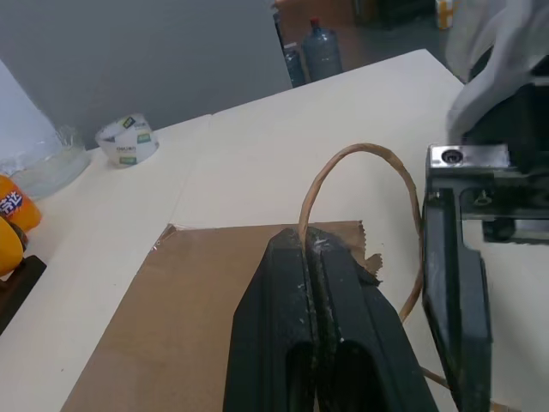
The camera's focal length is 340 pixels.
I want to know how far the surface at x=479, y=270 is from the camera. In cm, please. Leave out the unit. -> 9.9
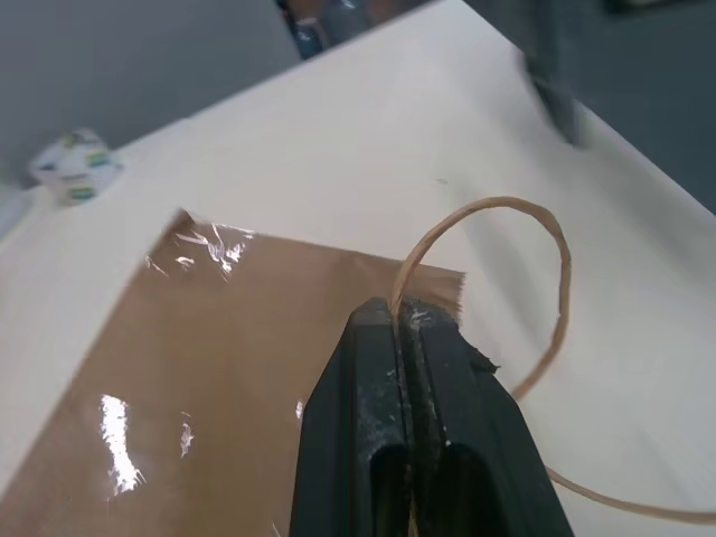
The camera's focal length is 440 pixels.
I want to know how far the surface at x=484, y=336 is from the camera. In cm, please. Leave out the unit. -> 21.3
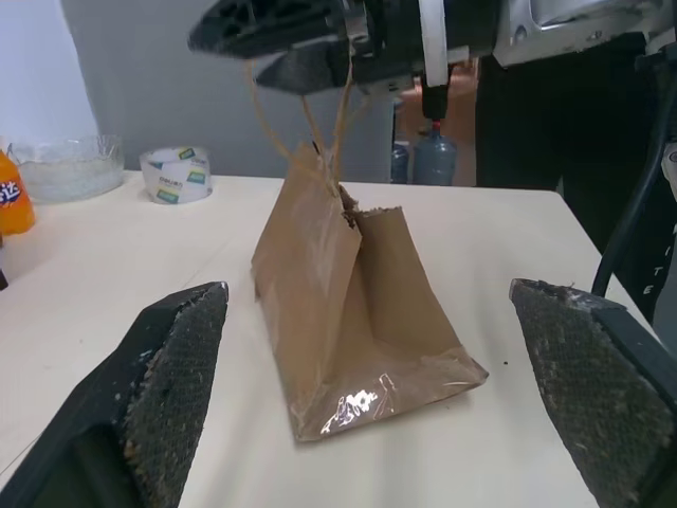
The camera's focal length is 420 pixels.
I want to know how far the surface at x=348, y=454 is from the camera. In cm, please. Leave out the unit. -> 22.4
